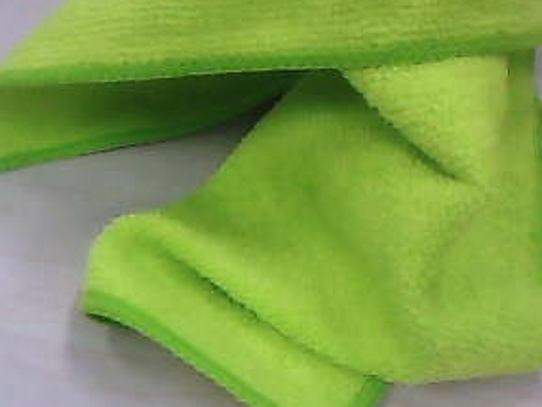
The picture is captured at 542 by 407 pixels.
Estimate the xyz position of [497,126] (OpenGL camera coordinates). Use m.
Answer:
(0.053, 0.018, -0.212)

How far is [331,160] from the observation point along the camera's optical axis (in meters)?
0.22

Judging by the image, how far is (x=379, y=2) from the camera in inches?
7.99

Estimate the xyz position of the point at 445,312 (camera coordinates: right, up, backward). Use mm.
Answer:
(40, -25, -205)

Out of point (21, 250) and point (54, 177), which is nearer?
point (21, 250)

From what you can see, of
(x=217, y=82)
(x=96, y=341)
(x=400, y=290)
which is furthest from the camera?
(x=217, y=82)

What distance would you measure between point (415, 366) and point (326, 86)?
0.08 metres

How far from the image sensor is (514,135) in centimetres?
24.3

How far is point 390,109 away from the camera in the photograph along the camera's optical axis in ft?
0.67

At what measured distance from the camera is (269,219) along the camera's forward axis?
244 millimetres

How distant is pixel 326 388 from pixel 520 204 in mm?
74

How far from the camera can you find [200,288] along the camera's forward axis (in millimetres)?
222

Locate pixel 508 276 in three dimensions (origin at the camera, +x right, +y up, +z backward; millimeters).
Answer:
(58, -18, -220)

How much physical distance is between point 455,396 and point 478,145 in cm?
6.7

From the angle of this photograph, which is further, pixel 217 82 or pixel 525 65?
pixel 217 82

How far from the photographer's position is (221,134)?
0.29m

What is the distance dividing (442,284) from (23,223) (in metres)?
0.12

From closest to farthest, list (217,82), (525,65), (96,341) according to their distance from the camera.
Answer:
(96,341), (525,65), (217,82)

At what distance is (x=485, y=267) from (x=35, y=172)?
13.6 centimetres

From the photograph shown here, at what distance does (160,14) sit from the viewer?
212 millimetres

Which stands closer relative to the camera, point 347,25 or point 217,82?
point 347,25

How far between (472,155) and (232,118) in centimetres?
10.9

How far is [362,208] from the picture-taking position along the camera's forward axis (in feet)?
0.69
